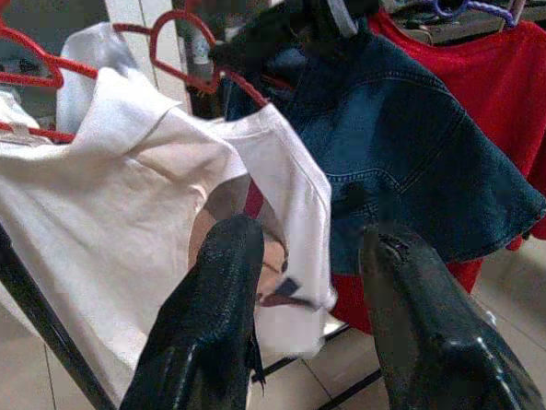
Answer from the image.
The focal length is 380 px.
i need the depth for pixel [71, 194]
(in cm)

30.2 centimetres

Between pixel [280, 161] and pixel [71, 194], what's the distance in cm?

17.6 centimetres

Which is at a greater distance from the camera, pixel [331, 106] or pixel [87, 183]?

pixel [331, 106]

In this picture, how far from the camera is pixel [98, 292] in cm?

37.2 centimetres

Judging from the image, how far is pixel [98, 292] from pixel [342, 24] in cm?

32.7 centimetres

Compute the norm of the vector from pixel [87, 183] to pixel [331, 106]. (in cm)

23.8 centimetres

